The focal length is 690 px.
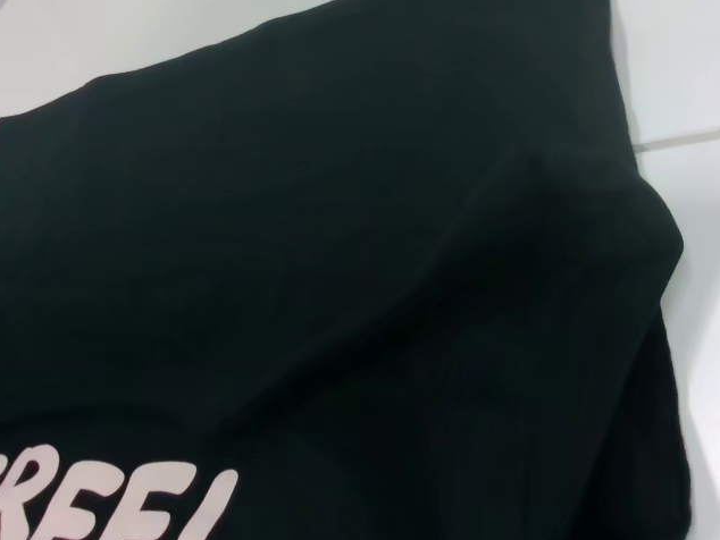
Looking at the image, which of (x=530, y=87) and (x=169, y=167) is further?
(x=169, y=167)

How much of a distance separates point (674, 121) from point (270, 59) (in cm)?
29.0

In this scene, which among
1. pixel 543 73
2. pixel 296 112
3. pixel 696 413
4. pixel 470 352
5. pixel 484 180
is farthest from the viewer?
pixel 296 112

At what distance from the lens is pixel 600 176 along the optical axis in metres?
0.28

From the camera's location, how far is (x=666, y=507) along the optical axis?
0.661 feet

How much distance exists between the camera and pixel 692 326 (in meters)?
0.23

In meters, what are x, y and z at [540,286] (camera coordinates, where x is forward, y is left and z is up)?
(0.268, -0.070, -0.006)

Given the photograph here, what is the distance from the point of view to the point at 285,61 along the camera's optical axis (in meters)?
0.48

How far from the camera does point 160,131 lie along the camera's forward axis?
49.7 centimetres

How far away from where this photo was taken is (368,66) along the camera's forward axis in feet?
1.42

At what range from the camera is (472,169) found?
1.082 ft

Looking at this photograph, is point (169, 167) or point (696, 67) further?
point (169, 167)

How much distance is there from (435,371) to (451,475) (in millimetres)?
43

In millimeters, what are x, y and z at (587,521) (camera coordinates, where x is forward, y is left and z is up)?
(208, -69, -76)

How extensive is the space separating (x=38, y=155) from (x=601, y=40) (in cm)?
43.4

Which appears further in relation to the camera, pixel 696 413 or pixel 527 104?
pixel 527 104

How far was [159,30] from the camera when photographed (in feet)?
2.10

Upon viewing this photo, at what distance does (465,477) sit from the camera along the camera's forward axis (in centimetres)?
23.0

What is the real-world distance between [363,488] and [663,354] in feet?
0.37

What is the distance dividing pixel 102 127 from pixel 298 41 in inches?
6.71

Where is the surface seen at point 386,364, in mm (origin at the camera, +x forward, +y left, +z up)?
(275, -11, -38)

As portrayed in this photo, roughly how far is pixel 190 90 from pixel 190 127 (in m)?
0.05

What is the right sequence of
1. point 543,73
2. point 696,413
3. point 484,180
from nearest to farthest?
1. point 696,413
2. point 484,180
3. point 543,73
